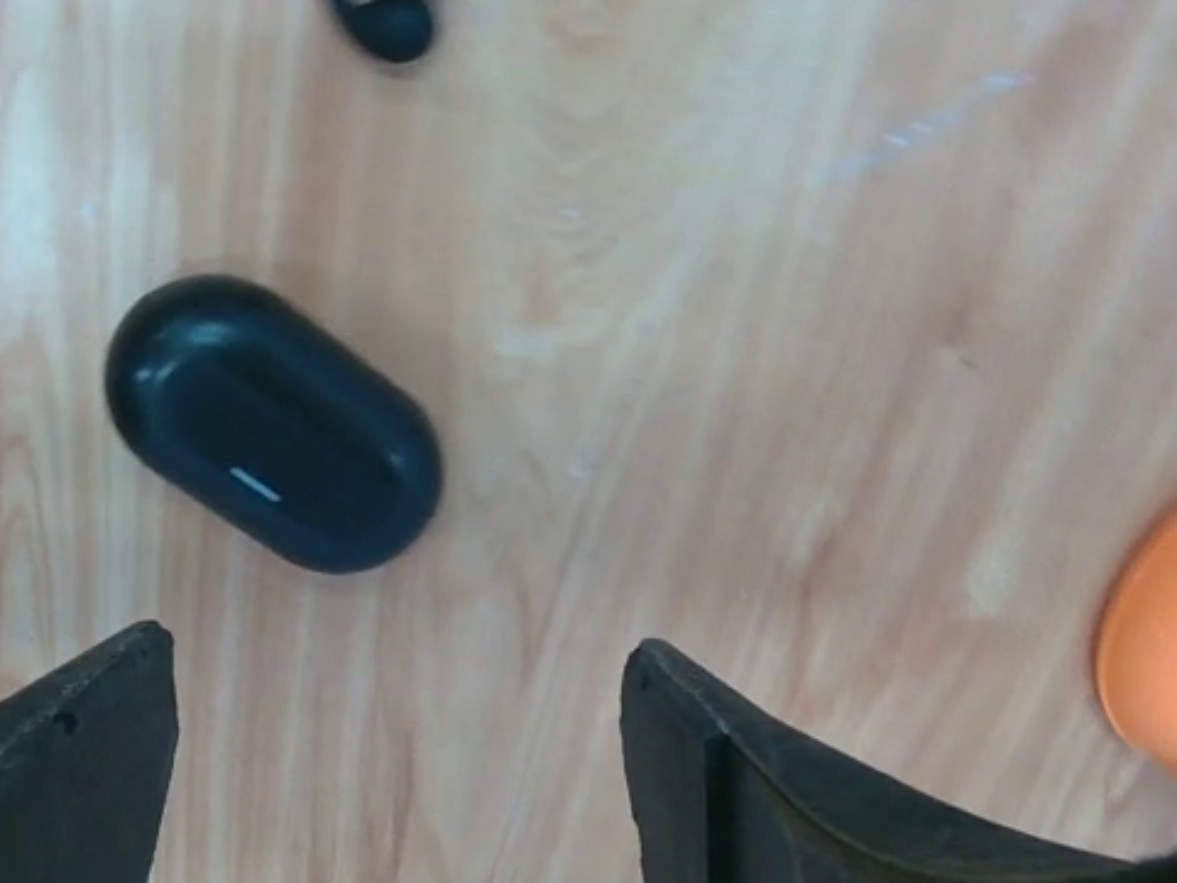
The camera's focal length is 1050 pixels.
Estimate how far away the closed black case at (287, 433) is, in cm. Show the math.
Real size ≈ 6.6 cm
Opposite edges: (123, 318), (424, 528)
Size in the image = √((424 − 123)² + (528 − 318)²) = 367 px
Depth = focal length × real size / size in the image = 1050 × 6.6 / 367 = 18.9 cm
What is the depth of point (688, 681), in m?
0.12
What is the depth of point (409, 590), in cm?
22.7
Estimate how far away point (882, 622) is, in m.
0.25
